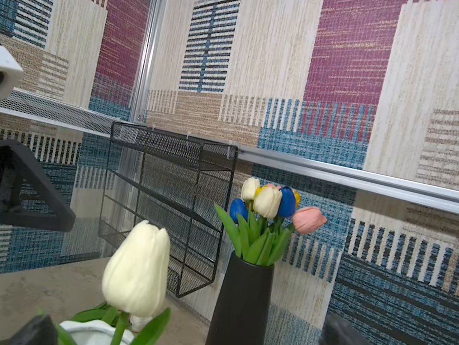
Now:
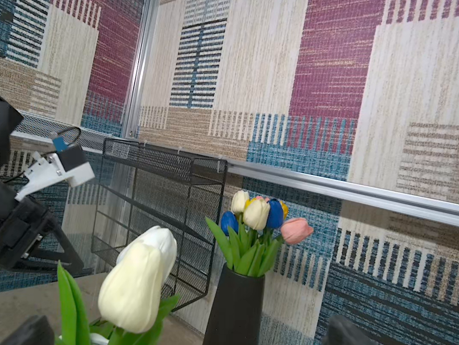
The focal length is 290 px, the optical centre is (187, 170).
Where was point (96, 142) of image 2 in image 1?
[104, 125]
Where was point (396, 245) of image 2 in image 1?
[413, 237]
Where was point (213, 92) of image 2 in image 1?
[224, 75]
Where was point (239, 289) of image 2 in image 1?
[247, 278]
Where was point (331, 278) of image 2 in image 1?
[342, 269]
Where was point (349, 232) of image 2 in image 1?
[363, 223]
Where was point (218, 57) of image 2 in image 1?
[230, 38]
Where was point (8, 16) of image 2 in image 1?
out of view
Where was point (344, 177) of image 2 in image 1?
[360, 165]
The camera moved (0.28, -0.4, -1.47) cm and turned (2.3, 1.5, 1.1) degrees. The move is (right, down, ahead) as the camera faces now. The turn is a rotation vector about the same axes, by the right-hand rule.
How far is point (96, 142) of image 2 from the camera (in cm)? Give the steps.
In image 1: (104, 125)
Lens distortion: small
With the camera's turn undone = (104, 125) rotated by (-2.3, -1.5, -1.1) degrees = (95, 138)
Shift in y = 138 - 142 = -4 px, too small to triangulate
Depth by eye ≈ 81.0 cm
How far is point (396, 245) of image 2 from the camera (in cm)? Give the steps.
In image 1: (413, 237)
Lens distortion: small, but non-square pixels can throw off triangulation
Depth by eye ≈ 48.9 cm
